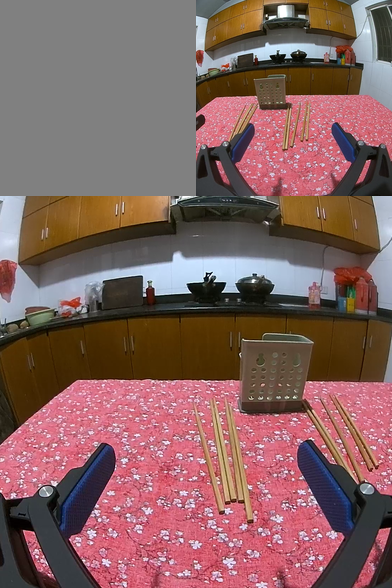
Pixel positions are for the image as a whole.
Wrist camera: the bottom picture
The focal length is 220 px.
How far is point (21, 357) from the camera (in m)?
1.17
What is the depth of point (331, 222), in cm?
133.8
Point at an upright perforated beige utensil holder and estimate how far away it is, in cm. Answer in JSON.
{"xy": [273, 375], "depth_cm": 39.6}
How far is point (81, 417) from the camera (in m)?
0.40
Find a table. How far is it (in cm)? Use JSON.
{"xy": [143, 541], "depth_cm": 17.6}
